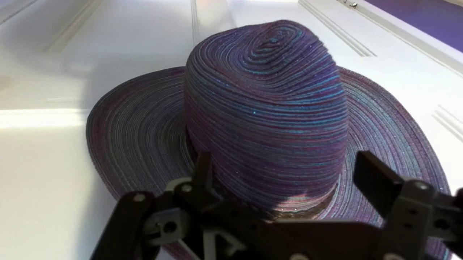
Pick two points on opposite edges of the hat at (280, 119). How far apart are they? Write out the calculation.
Actual span: about 33.7 cm
Edge pixels: (94, 107), (420, 129)
Span in the image = sqrt((420 - 94)^2 + (129 - 107)^2) = 327 px
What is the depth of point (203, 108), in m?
0.220
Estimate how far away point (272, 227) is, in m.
0.084
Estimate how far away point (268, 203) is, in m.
0.213
